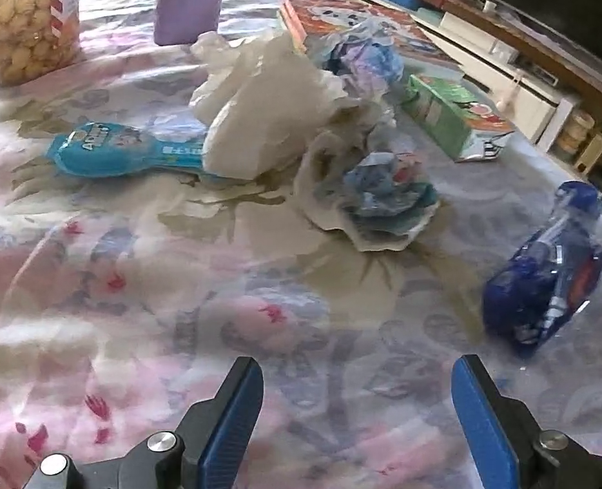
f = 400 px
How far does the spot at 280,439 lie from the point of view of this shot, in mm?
About 133mm
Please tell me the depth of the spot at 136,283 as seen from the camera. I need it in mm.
About 168mm
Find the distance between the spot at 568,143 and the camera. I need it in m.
About 1.050m
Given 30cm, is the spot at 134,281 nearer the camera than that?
Yep
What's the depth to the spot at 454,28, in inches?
About 48.7in
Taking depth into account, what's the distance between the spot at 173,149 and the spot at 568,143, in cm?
About 125.5cm
